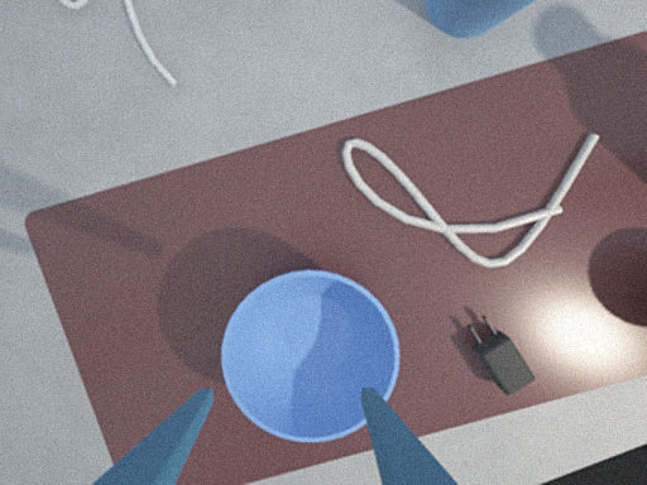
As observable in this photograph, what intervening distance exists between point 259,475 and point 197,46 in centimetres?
32.9

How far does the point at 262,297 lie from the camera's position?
257mm

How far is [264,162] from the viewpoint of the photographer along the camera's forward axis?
0.899ft

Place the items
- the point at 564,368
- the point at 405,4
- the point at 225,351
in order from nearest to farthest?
the point at 225,351 < the point at 405,4 < the point at 564,368

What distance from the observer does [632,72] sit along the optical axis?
0.269m

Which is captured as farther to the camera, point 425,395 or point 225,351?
point 425,395

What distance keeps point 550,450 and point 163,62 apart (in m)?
0.417

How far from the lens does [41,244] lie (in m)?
0.279

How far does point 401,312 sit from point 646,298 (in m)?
0.187

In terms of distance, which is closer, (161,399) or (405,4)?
(405,4)

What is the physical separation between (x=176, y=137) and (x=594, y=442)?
40.0 centimetres

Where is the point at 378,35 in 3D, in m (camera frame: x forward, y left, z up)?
(0.266, -0.039, 0.146)

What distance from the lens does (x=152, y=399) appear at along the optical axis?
292 mm

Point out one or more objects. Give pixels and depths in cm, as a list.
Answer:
- plug [502,360]: 26.9 cm
- bowl [308,355]: 28.5 cm

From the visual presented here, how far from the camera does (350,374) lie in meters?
0.277

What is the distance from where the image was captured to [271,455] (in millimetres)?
298

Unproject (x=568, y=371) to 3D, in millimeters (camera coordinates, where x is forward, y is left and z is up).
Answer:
(292, -190, -101)

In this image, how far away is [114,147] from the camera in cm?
27.3
